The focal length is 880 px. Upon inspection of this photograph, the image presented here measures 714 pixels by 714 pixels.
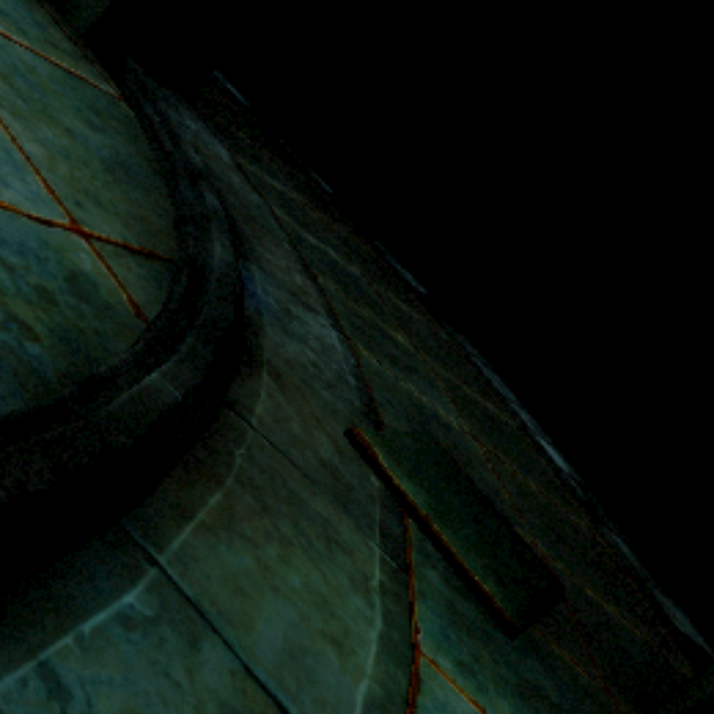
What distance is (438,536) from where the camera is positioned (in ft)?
9.45

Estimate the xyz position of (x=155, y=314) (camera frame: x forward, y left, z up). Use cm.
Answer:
(269, 64, 14)

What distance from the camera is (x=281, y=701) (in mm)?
1607

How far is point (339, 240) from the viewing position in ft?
20.7

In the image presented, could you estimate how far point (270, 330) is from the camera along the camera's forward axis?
10.8ft

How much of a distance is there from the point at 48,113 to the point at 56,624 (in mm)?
2686

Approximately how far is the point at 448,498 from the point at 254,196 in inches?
101

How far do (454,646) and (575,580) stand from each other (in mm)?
1698

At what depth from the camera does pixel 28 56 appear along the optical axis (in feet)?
12.7

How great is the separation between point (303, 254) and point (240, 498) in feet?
9.81

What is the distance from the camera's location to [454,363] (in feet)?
19.6

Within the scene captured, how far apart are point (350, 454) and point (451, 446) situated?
50.1 inches

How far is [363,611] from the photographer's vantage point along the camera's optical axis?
215 cm

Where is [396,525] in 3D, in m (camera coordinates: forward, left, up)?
(2.77, -0.10, -0.50)

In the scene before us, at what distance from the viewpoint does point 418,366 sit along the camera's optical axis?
16.3ft

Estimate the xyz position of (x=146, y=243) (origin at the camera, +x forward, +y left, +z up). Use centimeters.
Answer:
(315, 78, 43)

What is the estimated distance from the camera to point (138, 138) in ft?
14.1
